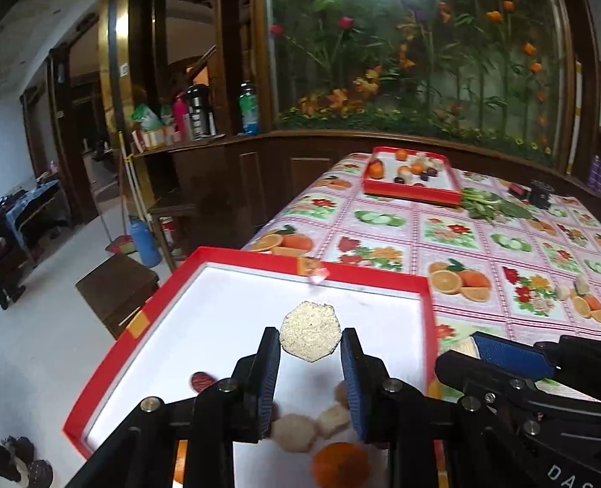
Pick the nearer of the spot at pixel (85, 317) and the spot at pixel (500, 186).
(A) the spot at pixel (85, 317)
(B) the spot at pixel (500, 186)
B
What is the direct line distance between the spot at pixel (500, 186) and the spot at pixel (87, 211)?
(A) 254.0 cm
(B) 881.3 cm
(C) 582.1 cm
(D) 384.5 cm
D
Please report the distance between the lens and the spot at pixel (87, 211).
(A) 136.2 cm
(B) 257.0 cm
B
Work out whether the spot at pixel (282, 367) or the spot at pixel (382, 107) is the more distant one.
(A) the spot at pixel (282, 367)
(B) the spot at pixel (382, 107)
B
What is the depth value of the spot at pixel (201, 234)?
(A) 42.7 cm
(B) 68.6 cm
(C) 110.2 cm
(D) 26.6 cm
C
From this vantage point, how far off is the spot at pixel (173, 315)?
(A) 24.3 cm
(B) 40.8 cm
A
